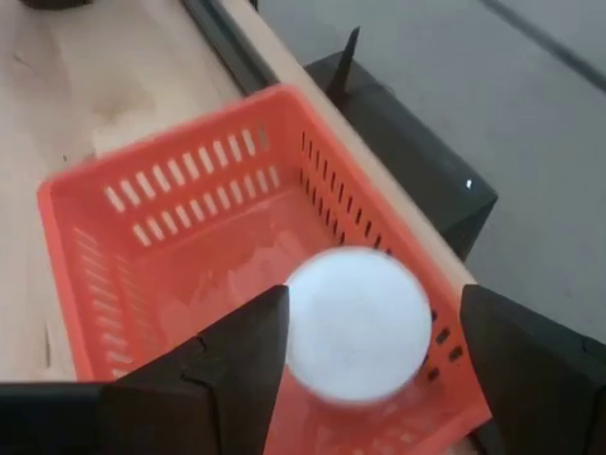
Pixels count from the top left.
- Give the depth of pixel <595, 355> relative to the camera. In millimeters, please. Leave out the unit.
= 62
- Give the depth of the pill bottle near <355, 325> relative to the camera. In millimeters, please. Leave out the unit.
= 114
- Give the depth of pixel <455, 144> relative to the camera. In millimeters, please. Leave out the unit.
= 1305
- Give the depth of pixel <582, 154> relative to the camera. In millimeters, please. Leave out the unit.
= 1246
